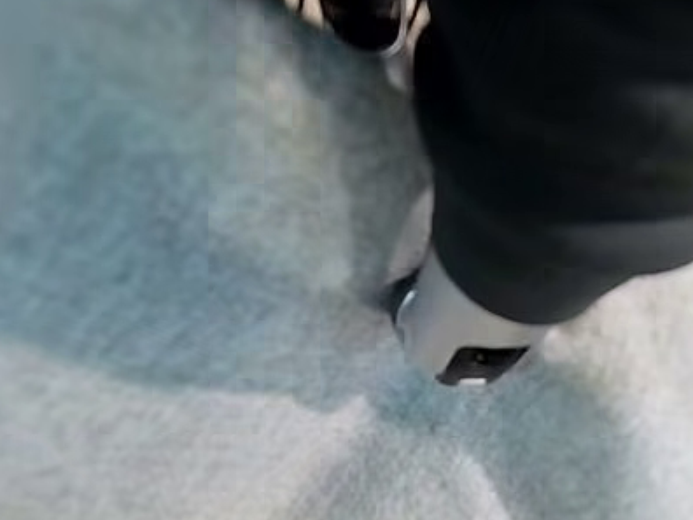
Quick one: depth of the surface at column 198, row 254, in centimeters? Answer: About 11.1 centimeters.
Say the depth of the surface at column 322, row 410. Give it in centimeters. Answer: Close to 11.6 centimeters.
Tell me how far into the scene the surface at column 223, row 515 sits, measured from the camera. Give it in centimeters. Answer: 11.1 centimeters.
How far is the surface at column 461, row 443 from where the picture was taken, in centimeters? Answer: It's 11.4 centimeters away.
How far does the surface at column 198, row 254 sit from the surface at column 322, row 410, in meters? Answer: Best guess: 0.039 meters.
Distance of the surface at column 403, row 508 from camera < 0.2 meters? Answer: Yes.
